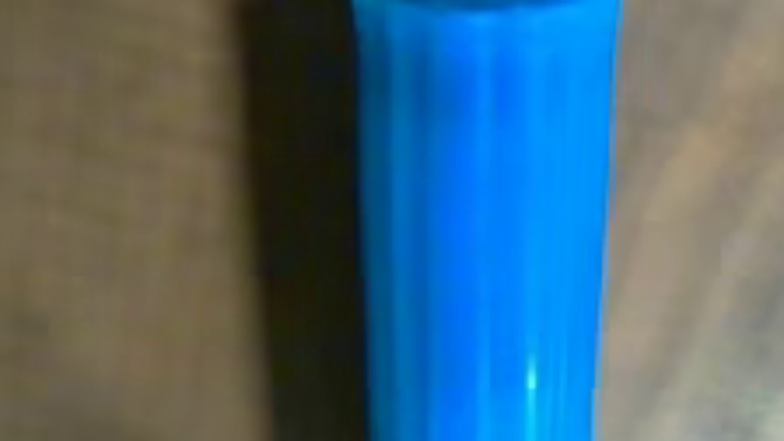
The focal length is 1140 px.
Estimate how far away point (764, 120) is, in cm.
7.5
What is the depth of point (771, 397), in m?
0.087
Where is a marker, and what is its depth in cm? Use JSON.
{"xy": [484, 8], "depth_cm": 5.9}
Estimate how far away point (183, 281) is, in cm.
7.9
